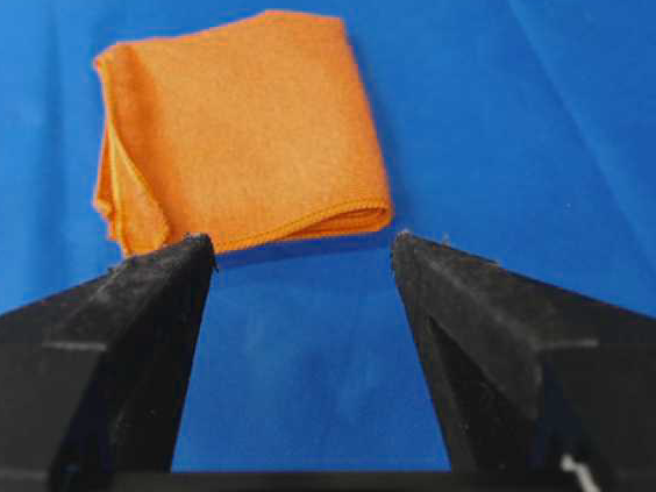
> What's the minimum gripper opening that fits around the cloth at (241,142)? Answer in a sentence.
To fit around the cloth at (241,142), the fingers should spread 139 mm.
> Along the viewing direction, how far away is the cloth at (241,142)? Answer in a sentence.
The depth of the cloth at (241,142) is 388 mm.
